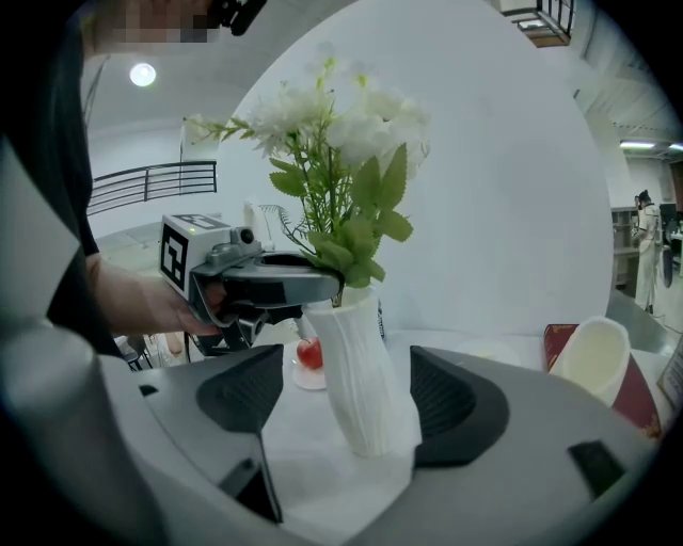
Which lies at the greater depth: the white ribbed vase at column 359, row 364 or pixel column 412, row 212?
That would be pixel column 412, row 212.
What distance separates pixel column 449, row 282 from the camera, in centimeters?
Close to 37.4 centimeters.
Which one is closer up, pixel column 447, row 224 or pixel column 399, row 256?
That's pixel column 447, row 224.
